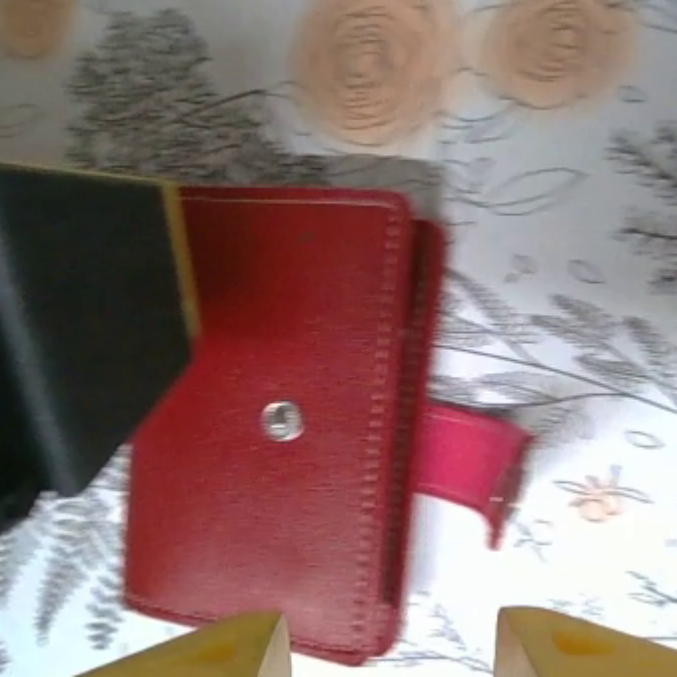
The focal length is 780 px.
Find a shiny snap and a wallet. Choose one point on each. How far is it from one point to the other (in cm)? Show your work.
Shiny snap: at (282, 416), depth ≈ 17.3 cm
Wallet: at (282, 462), depth ≈ 17.4 cm
Offset in the image plane ≈ 1.0 cm
Depth offset = 17.4 - 17.3 = 0.1 cm
Straight-line distance = √(offset in the image plane² + depth offset²) = √(1.0² + 0.1²) = 1.0 cm
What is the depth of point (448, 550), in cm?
18.2
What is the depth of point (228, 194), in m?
0.176
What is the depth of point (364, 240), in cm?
16.4
